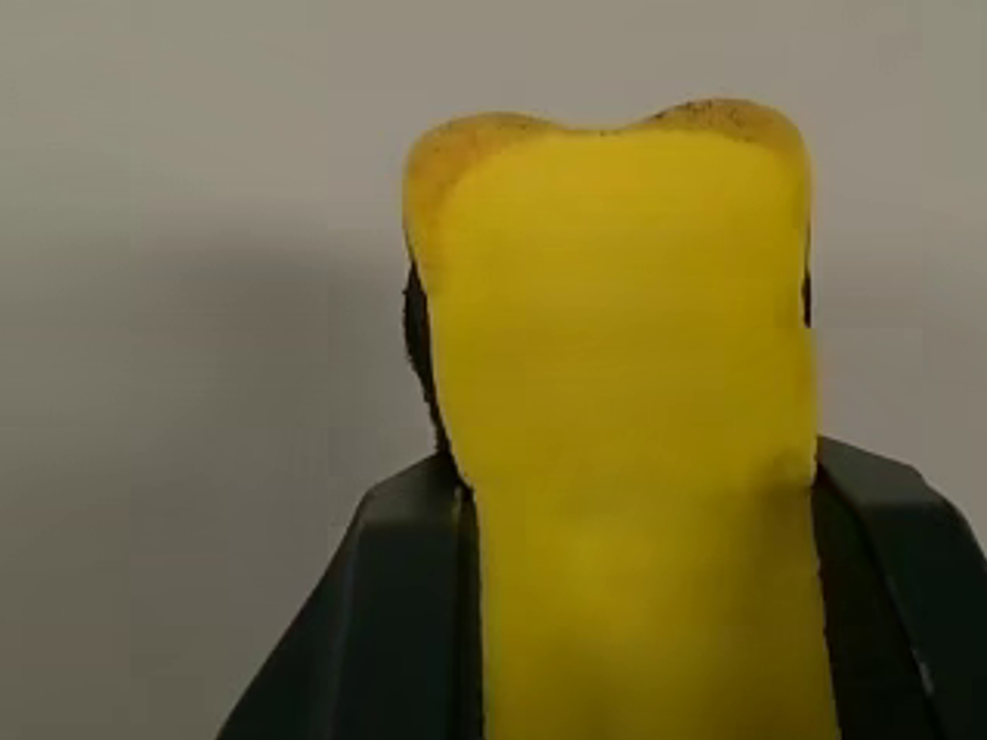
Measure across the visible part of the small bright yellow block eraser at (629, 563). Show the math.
True size ≈ 2.3 cm
Endpoints: (482, 573), (812, 551)
Size in the image = √((812 − 482)² + (573 − 551)²) = 331 px
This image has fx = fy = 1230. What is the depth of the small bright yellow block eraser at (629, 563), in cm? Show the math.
Distance = focal length × true size ÷ size in the image = 1230 × 2.3 ÷ 331 = 8.5 cm
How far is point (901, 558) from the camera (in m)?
0.08
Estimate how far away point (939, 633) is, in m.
0.07
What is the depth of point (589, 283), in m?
0.09
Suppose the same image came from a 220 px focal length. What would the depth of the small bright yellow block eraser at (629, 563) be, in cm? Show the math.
Distance = focal length × true size ÷ size in the image = 220 × 2.3 ÷ 331 = 1.5 cm
